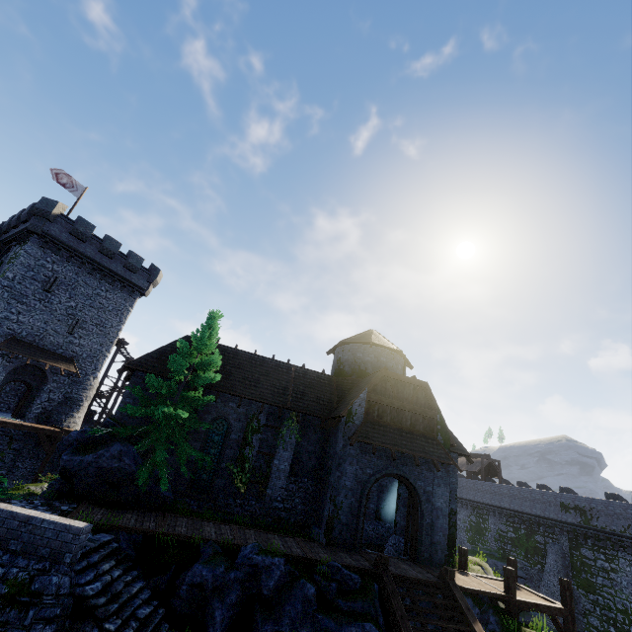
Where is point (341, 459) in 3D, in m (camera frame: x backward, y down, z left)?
(-16.16, 7.35, -1.29)

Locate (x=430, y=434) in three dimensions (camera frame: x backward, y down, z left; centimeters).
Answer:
(-1791, 669, -646)

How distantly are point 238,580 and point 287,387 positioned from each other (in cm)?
1082

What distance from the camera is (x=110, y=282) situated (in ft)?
102

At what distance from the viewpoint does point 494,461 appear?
4519 centimetres

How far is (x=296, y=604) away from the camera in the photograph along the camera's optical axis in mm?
10031

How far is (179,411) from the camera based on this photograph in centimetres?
1385

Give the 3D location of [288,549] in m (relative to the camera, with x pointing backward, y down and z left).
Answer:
(-12.60, 9.31, 1.08)

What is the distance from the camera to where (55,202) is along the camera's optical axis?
26.8 metres

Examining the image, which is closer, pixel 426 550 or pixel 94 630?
pixel 94 630

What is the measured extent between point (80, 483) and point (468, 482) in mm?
47874

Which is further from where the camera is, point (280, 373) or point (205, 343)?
point (280, 373)

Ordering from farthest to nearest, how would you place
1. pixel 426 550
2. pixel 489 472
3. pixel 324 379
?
pixel 489 472, pixel 324 379, pixel 426 550

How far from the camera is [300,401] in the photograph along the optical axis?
19625 mm

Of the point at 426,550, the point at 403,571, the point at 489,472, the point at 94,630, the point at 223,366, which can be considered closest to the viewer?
the point at 94,630

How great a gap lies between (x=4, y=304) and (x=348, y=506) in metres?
29.1

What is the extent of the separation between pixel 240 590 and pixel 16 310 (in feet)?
90.6

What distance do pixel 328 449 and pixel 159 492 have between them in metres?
9.18

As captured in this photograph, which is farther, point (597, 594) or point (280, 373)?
point (597, 594)

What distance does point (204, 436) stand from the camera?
57.6 ft

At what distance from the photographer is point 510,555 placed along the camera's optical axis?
1432 inches

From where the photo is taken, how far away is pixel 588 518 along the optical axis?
29.6 m

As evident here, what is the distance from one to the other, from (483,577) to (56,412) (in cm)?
3273
